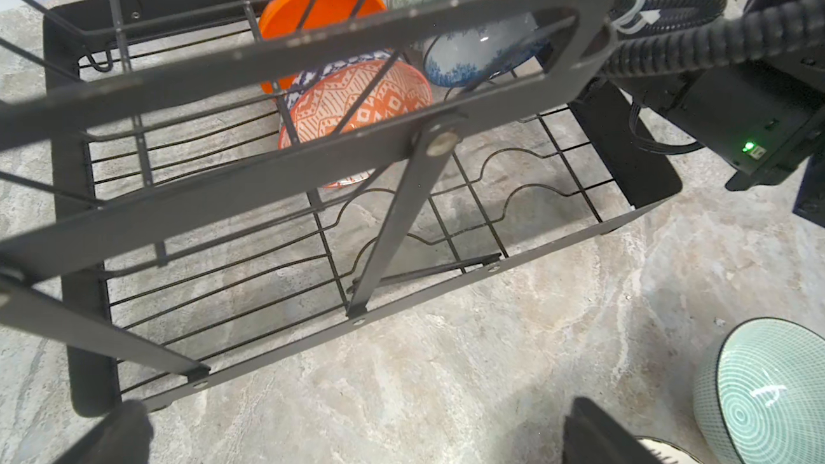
* **up/down move to align with the mint bowl at column 808, row 439 (tool frame):** 195 mm down
* **lateral gap from the gripper to the mint bowl at column 808, row 439:** 313 mm to the right
* **the mint bowl at column 808, row 439 forward distance from tips along the gripper's axis:** 121 mm
